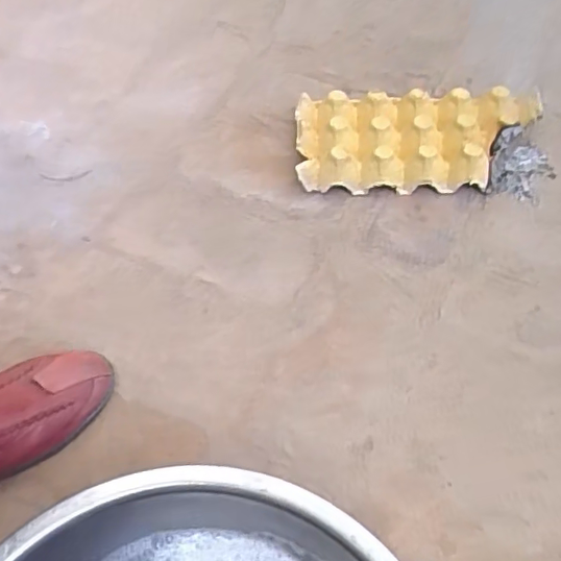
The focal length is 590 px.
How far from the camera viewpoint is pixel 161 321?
0.606 m

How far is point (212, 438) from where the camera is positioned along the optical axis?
525 mm

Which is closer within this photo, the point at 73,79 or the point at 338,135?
the point at 338,135

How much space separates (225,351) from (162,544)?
0.192 m

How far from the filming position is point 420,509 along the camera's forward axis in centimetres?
49.4

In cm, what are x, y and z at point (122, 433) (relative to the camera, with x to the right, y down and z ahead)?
(-14.3, 13.8, 53.3)

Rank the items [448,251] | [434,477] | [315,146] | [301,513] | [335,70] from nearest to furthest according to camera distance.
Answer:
[301,513] < [434,477] < [448,251] < [315,146] < [335,70]

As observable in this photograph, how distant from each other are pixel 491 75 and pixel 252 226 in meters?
0.360

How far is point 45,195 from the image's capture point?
2.305 ft

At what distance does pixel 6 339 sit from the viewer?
60.3cm

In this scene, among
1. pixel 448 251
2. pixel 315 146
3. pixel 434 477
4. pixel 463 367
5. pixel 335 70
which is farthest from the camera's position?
pixel 335 70

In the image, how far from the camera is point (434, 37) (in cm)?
82.3

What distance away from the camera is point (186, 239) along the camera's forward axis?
66.5 centimetres

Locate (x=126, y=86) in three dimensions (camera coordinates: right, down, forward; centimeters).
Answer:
(-21.6, -27.3, 82.8)

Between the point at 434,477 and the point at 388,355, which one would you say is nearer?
the point at 434,477

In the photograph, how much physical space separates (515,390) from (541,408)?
1.04 inches

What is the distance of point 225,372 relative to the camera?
570 millimetres

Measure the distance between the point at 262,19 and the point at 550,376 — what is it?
2.150 ft

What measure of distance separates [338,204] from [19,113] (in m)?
0.452

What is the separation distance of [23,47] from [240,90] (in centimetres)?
35.9

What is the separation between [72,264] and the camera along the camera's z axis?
0.651m

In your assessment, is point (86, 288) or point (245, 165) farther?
point (245, 165)

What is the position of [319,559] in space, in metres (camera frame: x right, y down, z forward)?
(0.028, 0.201, 0.424)
